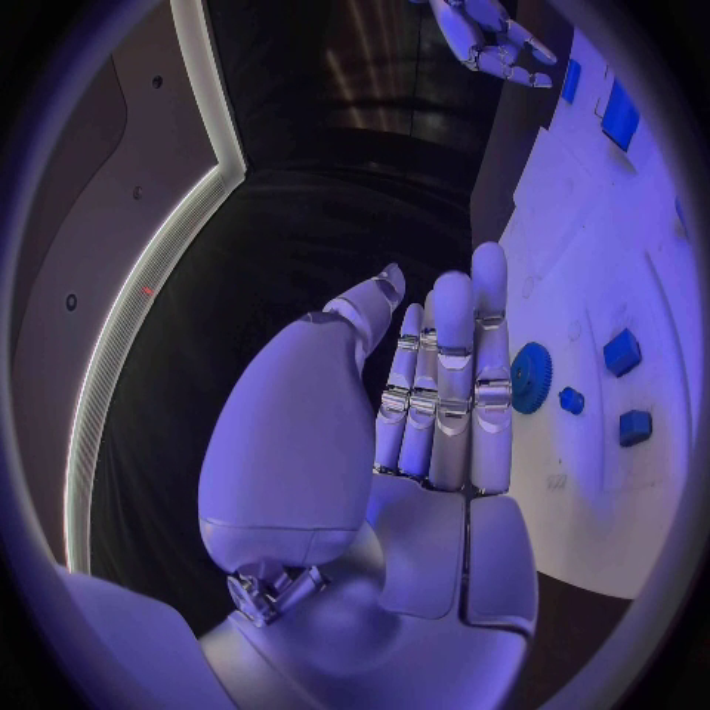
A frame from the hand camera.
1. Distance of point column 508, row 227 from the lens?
10.4 inches
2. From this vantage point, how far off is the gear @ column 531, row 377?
5.9 inches
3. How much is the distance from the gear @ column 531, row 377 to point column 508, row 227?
9.8 inches
